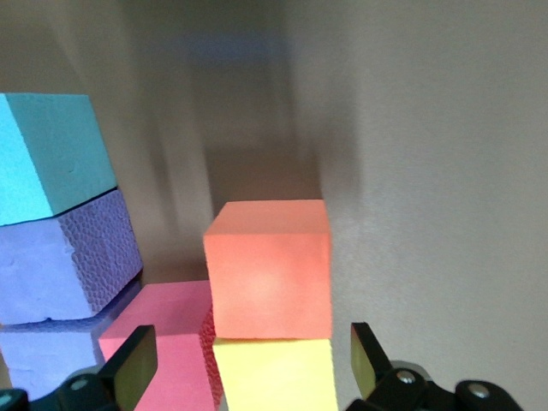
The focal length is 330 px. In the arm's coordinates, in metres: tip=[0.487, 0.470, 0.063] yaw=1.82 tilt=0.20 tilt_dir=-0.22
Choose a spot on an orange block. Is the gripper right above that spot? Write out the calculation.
Orange block: at (267, 247)
Going straight down, the gripper lands at: (255, 321)
Offset right in the image: about 0.006 m
Offset up in the image: about 0.041 m
Image right, in the arm's axes = (cos(yaw), sin(yaw)) = (cos(1.82), sin(1.82)) = (-0.247, 0.969)
Image up, in the arm's axes = (-sin(yaw), cos(yaw)) = (-0.969, -0.247)
Move = offset right * image right + offset up * image up = 0.006 * (-0.247, 0.969) + 0.041 * (-0.969, -0.247) = (-0.041, -0.004) m
Goal = tip + move = (0.487, 0.470) + (-0.041, -0.004) = (0.446, 0.466) m
Distance to move = sqrt((-0.041)^2 + (-0.004)^2) = 0.041 m
Lined up (within 0.02 m)? 0.041 >= 0.02, so no
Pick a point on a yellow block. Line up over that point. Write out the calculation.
Yellow block: at (267, 374)
Going straight down, the gripper lands at: (255, 321)
Offset right in the image: about 0.006 m
Offset up in the image: about -0.033 m
Image right, in the arm's axes = (cos(yaw), sin(yaw)) = (cos(1.82), sin(1.82)) = (-0.247, 0.969)
Image up, in the arm's axes = (-sin(yaw), cos(yaw)) = (-0.969, -0.247)
Move = offset right * image right + offset up * image up = 0.006 * (-0.247, 0.969) + (-0.033) * (-0.969, -0.247) = (0.030, 0.014) m
Goal = tip + move = (0.487, 0.470) + (0.030, 0.014) = (0.517, 0.484) m
Distance to move = sqrt(0.030^2 + 0.014^2) = 0.033 m
Lined up before moving (within 0.02 m)? 0.033 >= 0.02, so no
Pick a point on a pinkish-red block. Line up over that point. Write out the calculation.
Pinkish-red block: at (185, 383)
Going straight down, the gripper lands at: (255, 321)
Offset right in the image: about -0.040 m
Offset up in the image: about -0.041 m
Image right, in the arm's axes = (cos(yaw), sin(yaw)) = (cos(1.82), sin(1.82)) = (-0.247, 0.969)
Image up, in the arm's axes = (-sin(yaw), cos(yaw)) = (-0.969, -0.247)
Move = offset right * image right + offset up * image up = -0.040 * (-0.247, 0.969) + (-0.041) * (-0.969, -0.247) = (0.050, -0.029) m
Goal = tip + move = (0.487, 0.470) + (0.050, -0.029) = (0.537, 0.441) m
Distance to move = sqrt(0.050^2 + (-0.029)^2) = 0.058 m
Lined up before moving (within 0.02 m)? 0.058 >= 0.02, so no
